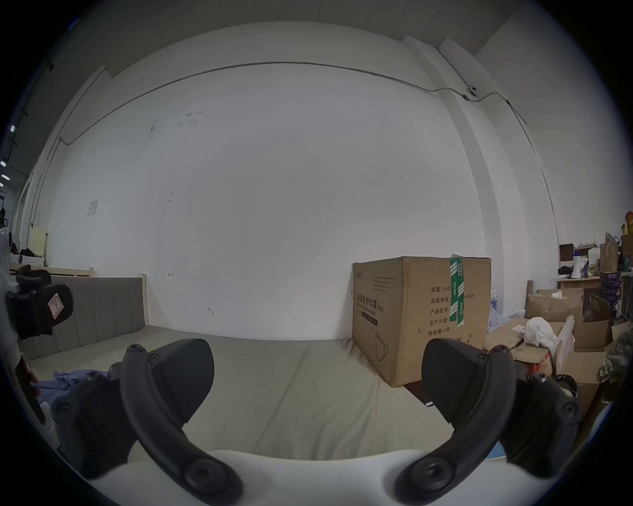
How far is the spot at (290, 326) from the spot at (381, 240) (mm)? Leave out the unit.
830
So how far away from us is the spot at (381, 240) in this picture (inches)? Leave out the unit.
48.7
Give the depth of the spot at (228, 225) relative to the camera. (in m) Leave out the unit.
1.132
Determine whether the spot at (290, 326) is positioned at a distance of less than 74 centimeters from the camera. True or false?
False
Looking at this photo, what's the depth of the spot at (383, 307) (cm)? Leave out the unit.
72.1
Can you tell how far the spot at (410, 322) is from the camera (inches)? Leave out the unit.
22.5
